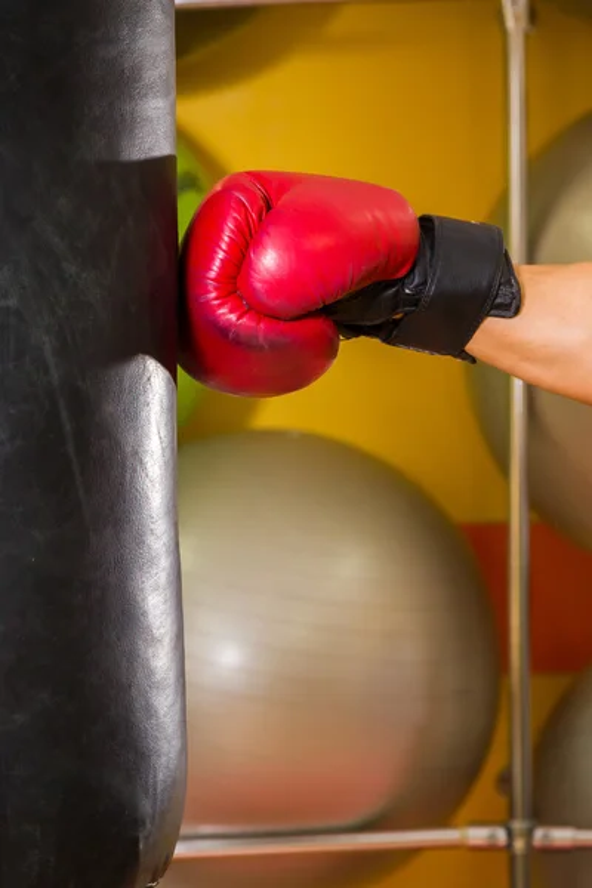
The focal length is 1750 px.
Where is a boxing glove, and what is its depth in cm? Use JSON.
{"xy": [326, 280], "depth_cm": 161.9}
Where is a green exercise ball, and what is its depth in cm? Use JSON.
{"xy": [185, 212], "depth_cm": 226.8}
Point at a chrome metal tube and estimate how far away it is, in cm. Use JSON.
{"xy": [341, 844], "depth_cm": 213.0}
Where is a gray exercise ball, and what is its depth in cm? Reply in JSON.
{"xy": [326, 653], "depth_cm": 208.5}
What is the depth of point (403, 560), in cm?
214.9
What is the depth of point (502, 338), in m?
1.893
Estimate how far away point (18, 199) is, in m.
1.443
